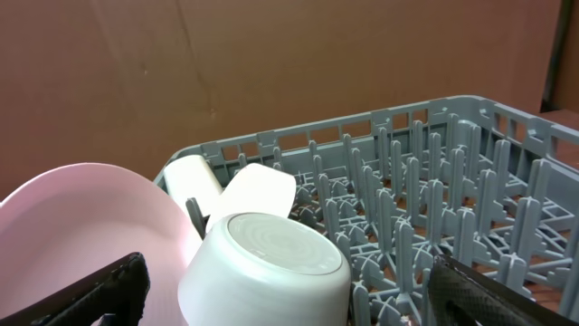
From where this photo was taken, how far away is the point at (564, 265)? Use inches. Just the number. 10
What's the camera's distance to the point at (247, 201)? Use inches. Just the number. 12
The point at (384, 110) vs the point at (93, 292): how much deeper into the scene is the first? Use inches. Just the number. 16
Which one is more in the foreground, the point at (174, 243) or the point at (198, 111)? point at (174, 243)
